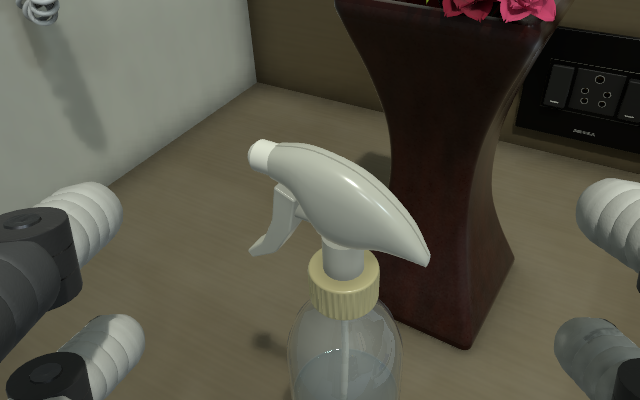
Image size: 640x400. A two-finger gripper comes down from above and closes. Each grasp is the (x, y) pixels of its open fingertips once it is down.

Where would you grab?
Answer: [[304, 266], [404, 199]]

